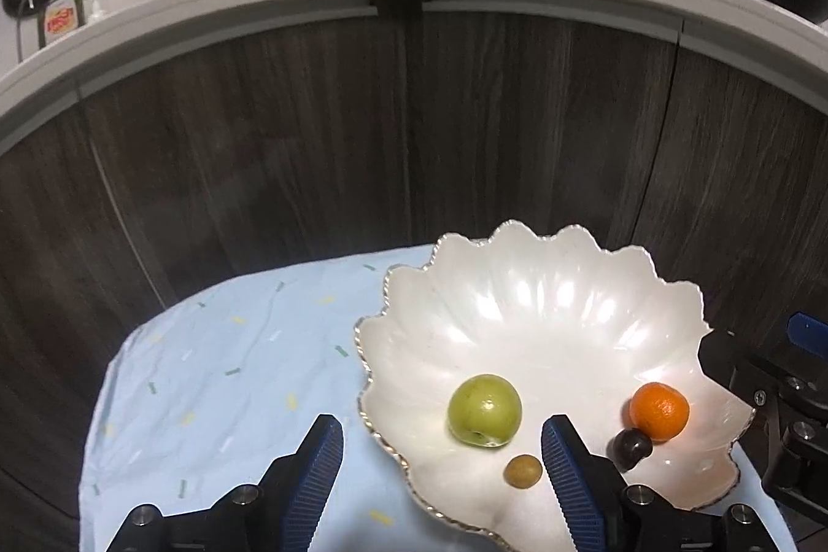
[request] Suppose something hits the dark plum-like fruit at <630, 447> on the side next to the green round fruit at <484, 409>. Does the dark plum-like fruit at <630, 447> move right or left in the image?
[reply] right
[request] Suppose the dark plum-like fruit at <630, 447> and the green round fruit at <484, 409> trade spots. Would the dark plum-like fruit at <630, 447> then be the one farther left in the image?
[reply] yes
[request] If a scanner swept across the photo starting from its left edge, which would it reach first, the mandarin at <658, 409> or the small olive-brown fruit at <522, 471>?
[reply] the small olive-brown fruit
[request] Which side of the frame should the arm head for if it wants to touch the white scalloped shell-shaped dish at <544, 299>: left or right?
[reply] right
